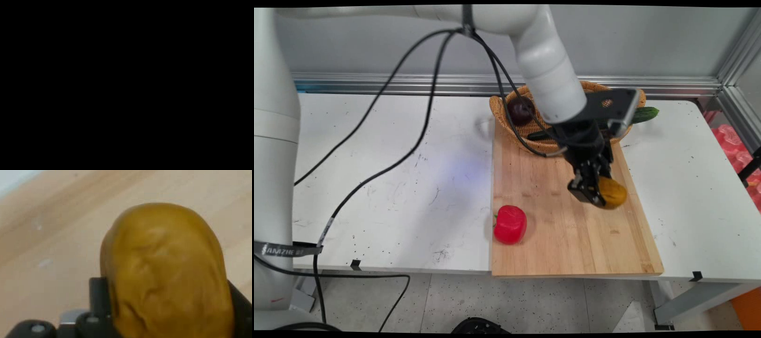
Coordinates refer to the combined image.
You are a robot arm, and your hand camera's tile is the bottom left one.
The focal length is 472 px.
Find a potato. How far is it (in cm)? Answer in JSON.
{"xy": [168, 284], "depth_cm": 15.0}
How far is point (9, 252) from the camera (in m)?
0.326
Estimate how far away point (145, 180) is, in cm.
33.2
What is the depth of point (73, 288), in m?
0.317
